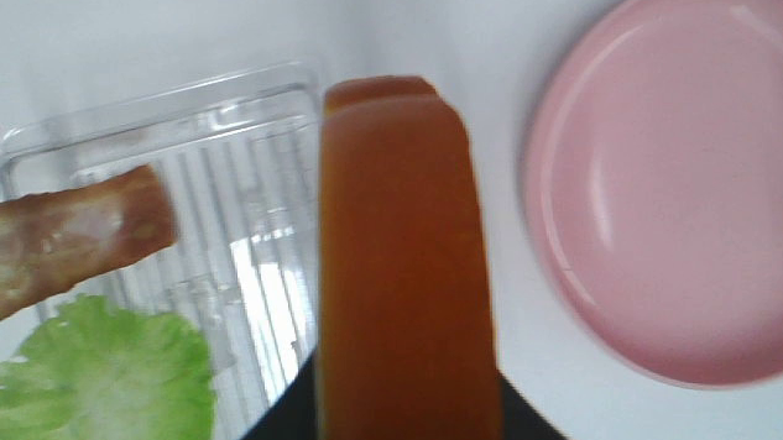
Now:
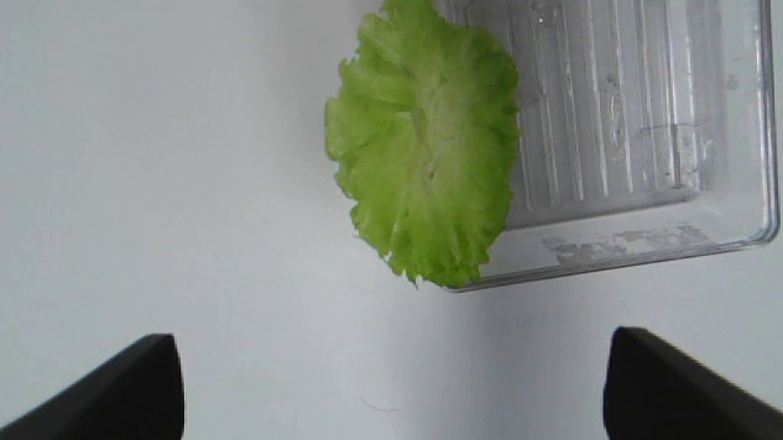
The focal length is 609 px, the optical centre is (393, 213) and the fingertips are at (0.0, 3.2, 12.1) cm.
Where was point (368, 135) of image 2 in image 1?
out of view
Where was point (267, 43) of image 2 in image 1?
out of view
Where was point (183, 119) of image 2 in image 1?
out of view
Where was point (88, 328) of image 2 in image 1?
out of view
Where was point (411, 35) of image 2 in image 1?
[68, 354]
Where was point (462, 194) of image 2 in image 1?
out of view
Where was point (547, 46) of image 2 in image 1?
[233, 321]
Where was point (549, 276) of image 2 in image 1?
out of view
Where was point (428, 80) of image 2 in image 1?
[95, 385]
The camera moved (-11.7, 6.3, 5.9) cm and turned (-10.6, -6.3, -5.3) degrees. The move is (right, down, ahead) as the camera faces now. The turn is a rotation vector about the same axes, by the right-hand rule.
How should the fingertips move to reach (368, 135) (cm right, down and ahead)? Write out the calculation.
In image 1: out of view, so can't triangulate
Depth: about 20.4 cm
Right of the camera = (x - centre x) * depth / focal length = (368 - 393) * 20.4 / 609 = -0.8 cm
Down from the camera = (y - centre y) * depth / focal length = (135 - 213) * 20.4 / 609 = -2.6 cm
From the fingertips = (right, down, depth) - fingertips = (-0.8, -2.6, 20.4) - (0.0, 3.2, 12.1) = (-0.8, -5.8, 8.3) cm
Between the fingers? no
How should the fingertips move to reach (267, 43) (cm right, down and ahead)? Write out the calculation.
In image 1: out of view, so can't triangulate
Depth: about 27.1 cm
Right of the camera = (x - centre x) * depth / focal length = (267 - 393) * 27.1 / 609 = -5.6 cm
Down from the camera = (y - centre y) * depth / focal length = (43 - 213) * 27.1 / 609 = -7.6 cm
From the fingertips = (right, down, depth) - fingertips = (-5.6, -7.6, 27.1) - (0.0, 3.2, 12.1) = (-5.6, -10.8, 15.0) cm
Between the fingers? no
